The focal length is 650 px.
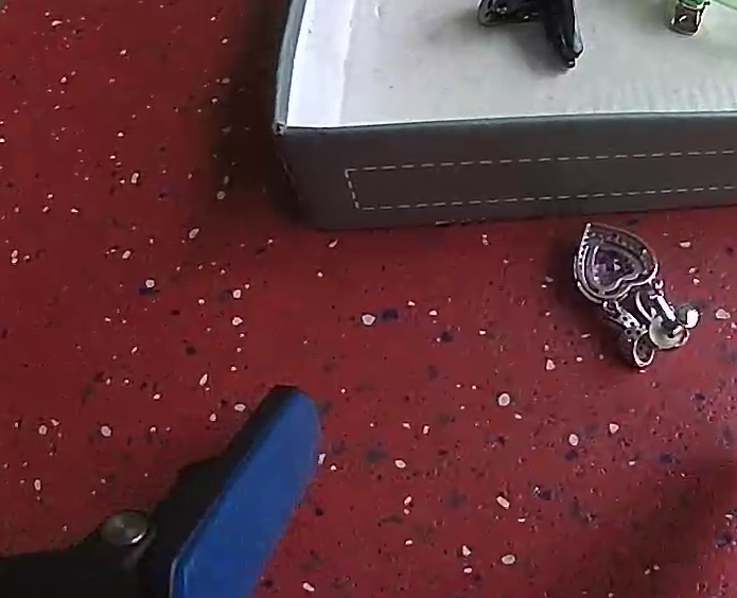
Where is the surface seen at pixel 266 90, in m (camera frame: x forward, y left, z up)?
(0.186, 0.032, 0.060)

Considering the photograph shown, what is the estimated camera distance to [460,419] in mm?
133

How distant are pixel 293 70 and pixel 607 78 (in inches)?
3.33

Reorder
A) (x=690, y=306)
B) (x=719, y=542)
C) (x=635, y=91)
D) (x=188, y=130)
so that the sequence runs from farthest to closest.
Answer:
(x=188, y=130) → (x=635, y=91) → (x=690, y=306) → (x=719, y=542)

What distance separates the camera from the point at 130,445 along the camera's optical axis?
0.14 meters

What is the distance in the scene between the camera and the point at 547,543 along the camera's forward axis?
11.8cm

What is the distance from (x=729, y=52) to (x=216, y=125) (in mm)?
151

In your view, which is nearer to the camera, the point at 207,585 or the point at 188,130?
the point at 207,585

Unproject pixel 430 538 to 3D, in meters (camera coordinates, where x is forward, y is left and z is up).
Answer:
(0.124, -0.010, -0.047)

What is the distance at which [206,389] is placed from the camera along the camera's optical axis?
148mm

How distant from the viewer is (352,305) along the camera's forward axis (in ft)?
0.49

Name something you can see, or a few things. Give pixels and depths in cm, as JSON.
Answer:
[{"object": "grey tray", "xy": [653, 170], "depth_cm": 12.7}, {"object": "silver heart pendant", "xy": [632, 292], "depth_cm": 13.0}]

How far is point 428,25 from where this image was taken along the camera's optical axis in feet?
0.60

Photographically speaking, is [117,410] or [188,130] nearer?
[117,410]

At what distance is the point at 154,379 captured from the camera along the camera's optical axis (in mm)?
152

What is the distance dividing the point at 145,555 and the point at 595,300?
0.329 ft

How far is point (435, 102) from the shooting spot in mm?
168

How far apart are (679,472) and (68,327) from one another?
0.497ft
